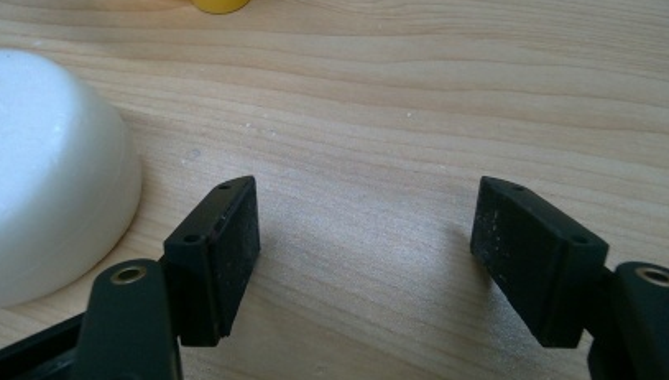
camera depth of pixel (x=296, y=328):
9.6cm
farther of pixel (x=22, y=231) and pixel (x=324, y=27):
pixel (x=324, y=27)
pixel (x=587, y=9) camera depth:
16.1cm
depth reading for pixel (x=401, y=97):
13.5cm
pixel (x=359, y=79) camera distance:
14.0cm
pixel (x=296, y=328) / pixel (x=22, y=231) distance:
6.7cm
